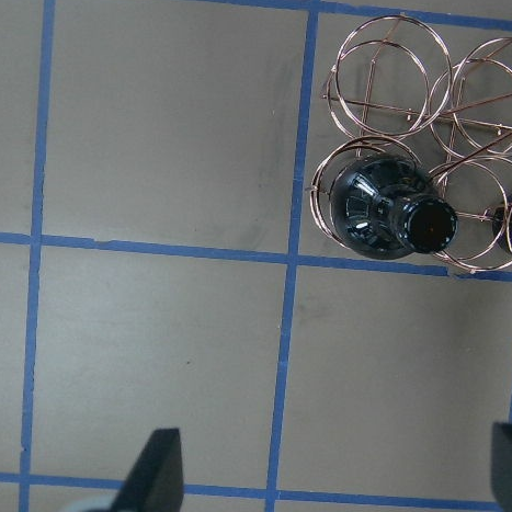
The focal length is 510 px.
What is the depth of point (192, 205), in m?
0.480
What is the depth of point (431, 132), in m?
0.479
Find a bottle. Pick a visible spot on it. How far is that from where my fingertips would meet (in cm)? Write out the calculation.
Where the fingertips would meet: at (333, 434), depth ≈ 16.0 cm
Bottle: at (391, 226), depth ≈ 25.9 cm
Ahead = object depth − fingertip depth = 25.9 − 16.0 = 9.9 cm
Right of the fingertips ≈ 3.7 cm
Down from the fingertips ≈ -7.0 cm
Total distance = √(ahead² + right² + down²) = √(9.9² + 3.7² + (-7.0)²) = 12.7 cm
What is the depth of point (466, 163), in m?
0.484
